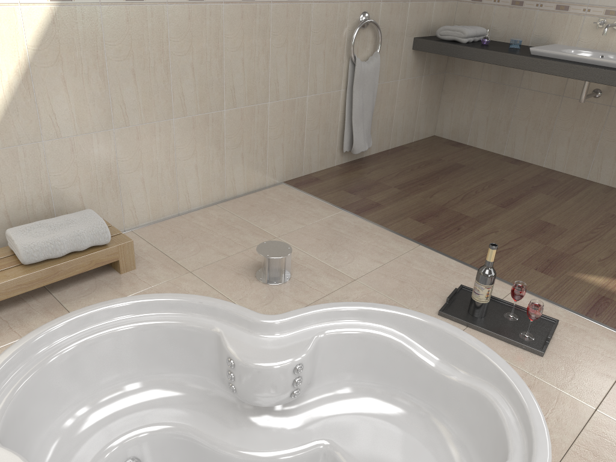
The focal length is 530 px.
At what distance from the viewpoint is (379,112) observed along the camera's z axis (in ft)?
12.1

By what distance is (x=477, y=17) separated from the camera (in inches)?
150

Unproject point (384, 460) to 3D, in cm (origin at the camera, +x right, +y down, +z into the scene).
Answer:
(28, 84, 195)

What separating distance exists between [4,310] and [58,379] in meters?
0.34

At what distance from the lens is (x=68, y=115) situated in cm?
218

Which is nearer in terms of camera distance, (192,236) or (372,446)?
(372,446)

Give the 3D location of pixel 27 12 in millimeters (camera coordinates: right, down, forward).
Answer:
(-1018, -795, 1939)

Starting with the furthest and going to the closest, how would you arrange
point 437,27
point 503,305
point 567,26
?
point 437,27, point 567,26, point 503,305

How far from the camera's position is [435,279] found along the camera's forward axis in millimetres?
2340

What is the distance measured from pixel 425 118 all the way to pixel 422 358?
2.55 meters

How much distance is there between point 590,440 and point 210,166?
80.9 inches

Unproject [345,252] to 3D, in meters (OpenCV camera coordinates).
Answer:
(0.18, 0.10, 2.51)

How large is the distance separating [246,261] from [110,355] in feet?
2.24

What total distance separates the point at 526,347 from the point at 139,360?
4.80ft

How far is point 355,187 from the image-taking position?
323 centimetres

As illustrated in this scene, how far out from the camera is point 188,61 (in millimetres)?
2483

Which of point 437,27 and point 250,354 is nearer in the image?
point 250,354

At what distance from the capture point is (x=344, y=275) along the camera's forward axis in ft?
7.62

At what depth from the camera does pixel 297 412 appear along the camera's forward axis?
2.09 metres

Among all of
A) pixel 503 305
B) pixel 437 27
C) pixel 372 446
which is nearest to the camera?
pixel 372 446

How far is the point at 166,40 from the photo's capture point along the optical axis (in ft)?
7.77

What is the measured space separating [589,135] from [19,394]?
3515 millimetres

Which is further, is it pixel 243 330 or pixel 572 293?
pixel 572 293
